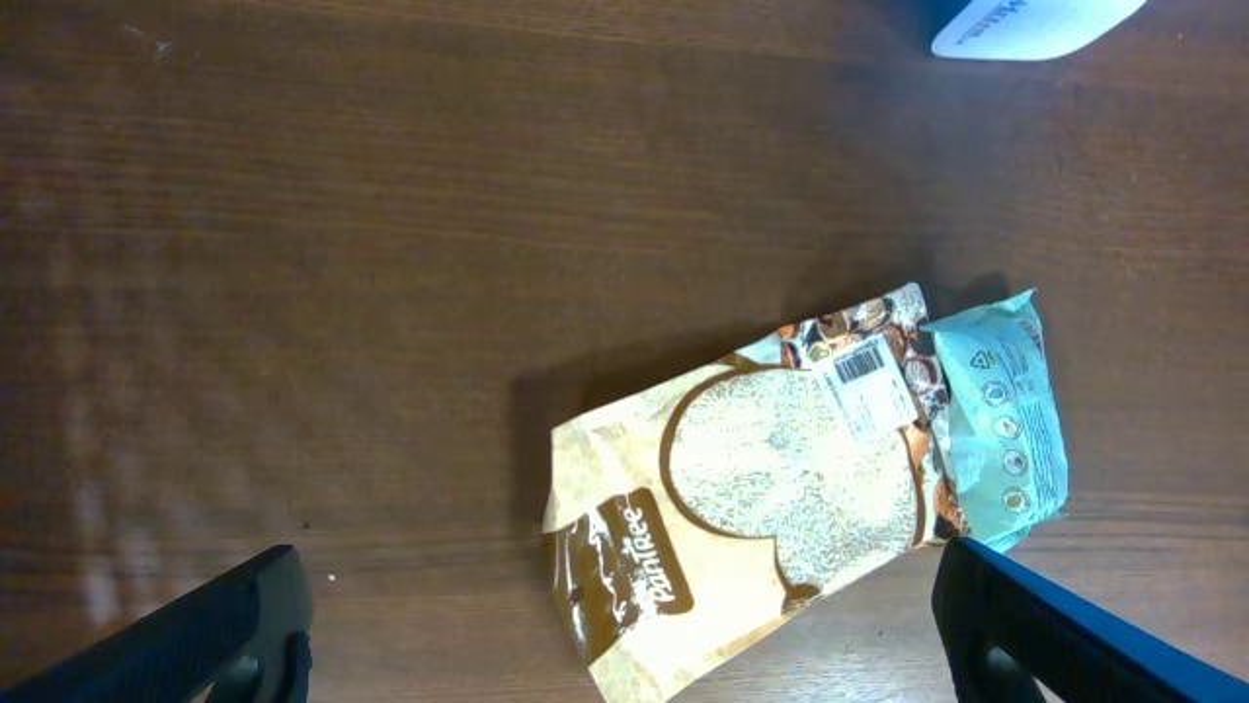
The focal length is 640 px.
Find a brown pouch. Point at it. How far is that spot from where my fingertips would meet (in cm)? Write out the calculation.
Where the fingertips would meet: pixel (620, 577), depth ≈ 9.5 cm
Brown pouch: pixel (748, 481), depth ≈ 32.6 cm
Ahead = object depth - fingertip depth = 32.6 - 9.5 = 23.1 cm
Right of the fingertips ≈ 6.3 cm
Down from the fingertips ≈ 3.2 cm
Total distance = √(ahead² + right² + down²) = √(23.1² + 6.3² + 3.2²) = 24.2 cm
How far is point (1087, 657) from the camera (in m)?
0.07
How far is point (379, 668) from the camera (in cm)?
31.9
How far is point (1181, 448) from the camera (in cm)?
38.7
